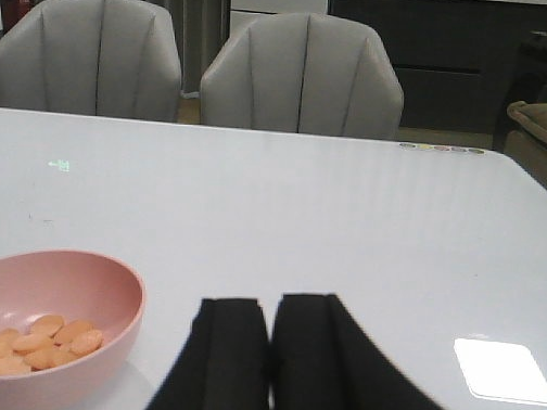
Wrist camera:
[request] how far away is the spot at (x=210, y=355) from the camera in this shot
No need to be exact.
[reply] Looks like 9 cm.
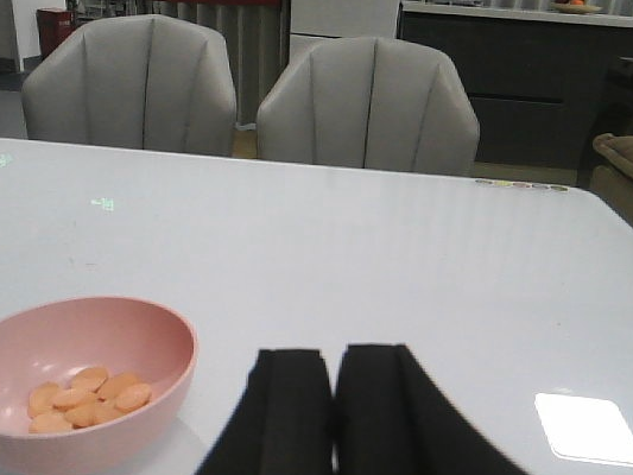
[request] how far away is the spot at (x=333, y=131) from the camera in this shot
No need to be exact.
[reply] Looks like 131 cm.
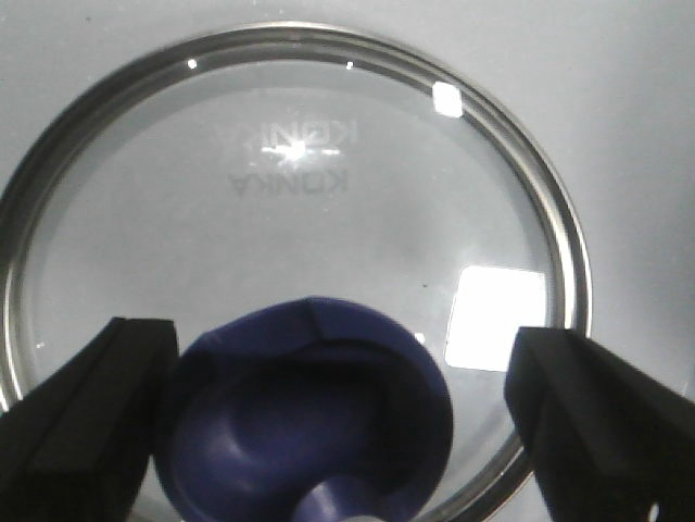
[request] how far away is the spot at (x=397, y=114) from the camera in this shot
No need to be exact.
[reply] Looks like 15 cm.
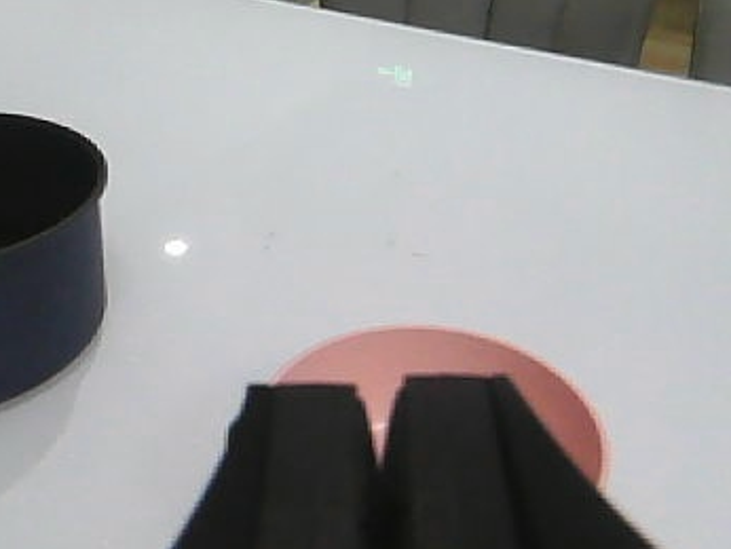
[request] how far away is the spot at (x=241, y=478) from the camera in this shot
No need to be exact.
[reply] Looks like 10 cm.
